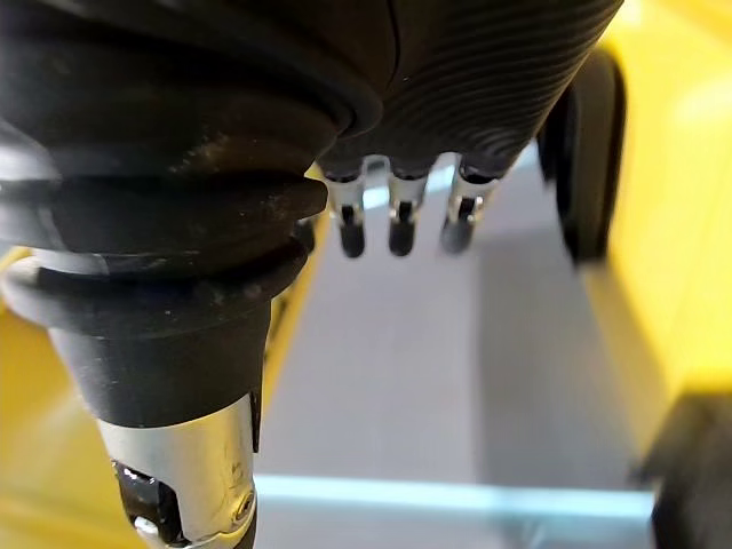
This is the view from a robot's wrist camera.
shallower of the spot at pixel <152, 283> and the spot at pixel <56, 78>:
spot at pixel <56, 78>
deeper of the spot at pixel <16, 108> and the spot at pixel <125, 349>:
spot at pixel <125, 349>
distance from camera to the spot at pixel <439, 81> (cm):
7.0
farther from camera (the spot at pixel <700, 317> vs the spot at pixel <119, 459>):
spot at pixel <700, 317>
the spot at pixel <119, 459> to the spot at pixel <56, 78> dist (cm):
7.8
